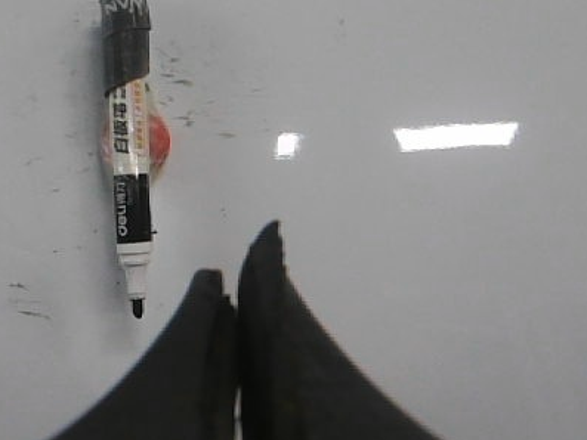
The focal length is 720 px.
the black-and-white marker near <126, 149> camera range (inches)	11.4
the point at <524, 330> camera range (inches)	13.1
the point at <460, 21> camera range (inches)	13.0
